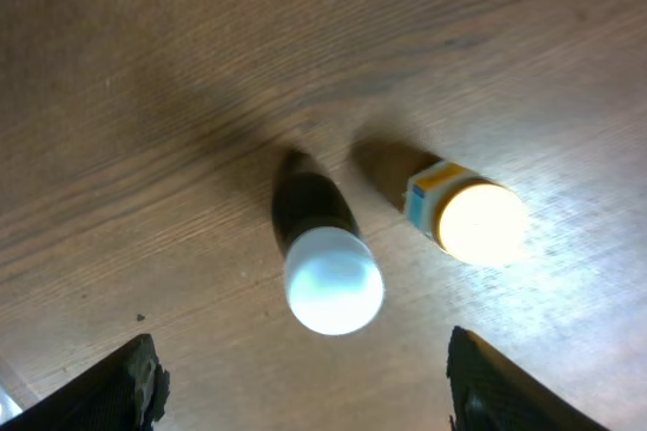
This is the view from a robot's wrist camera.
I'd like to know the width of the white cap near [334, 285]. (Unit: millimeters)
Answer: 29 mm.
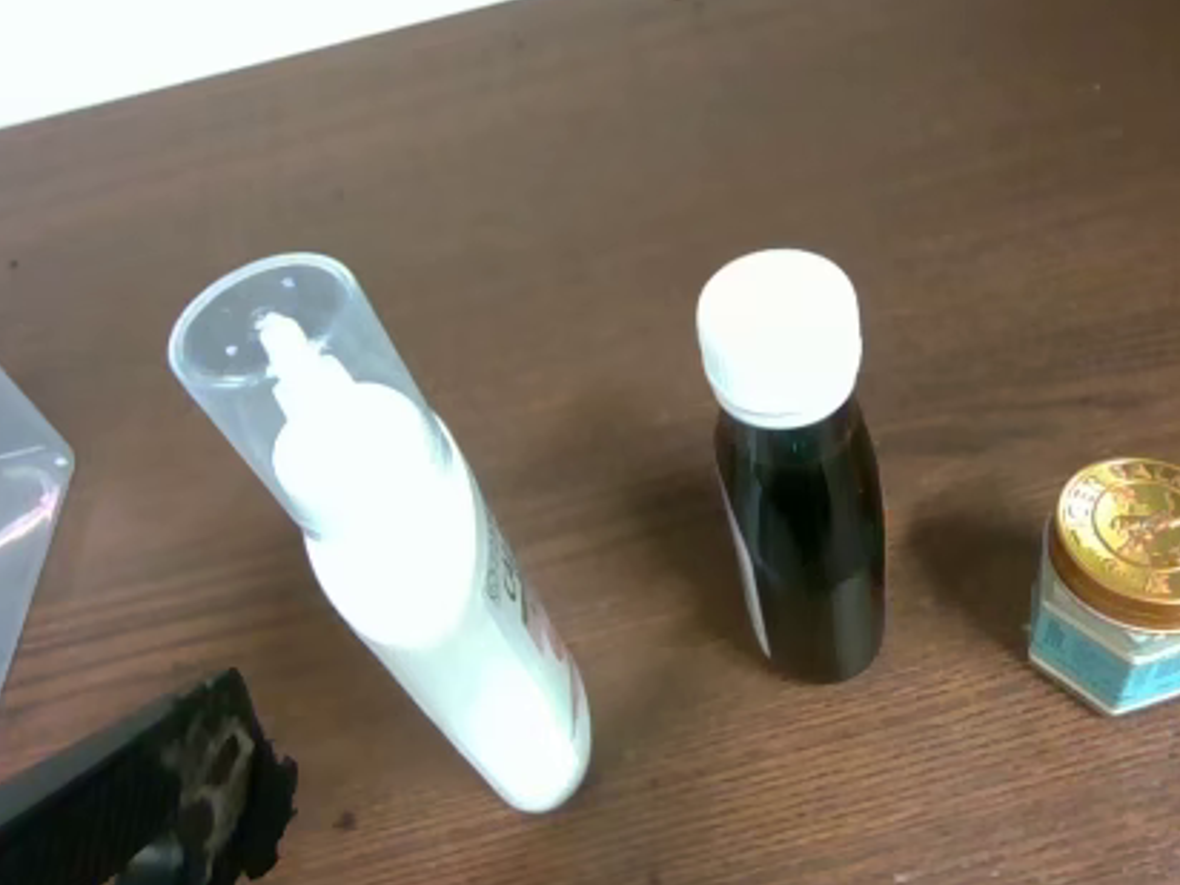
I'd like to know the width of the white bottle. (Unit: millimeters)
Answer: 30 mm.
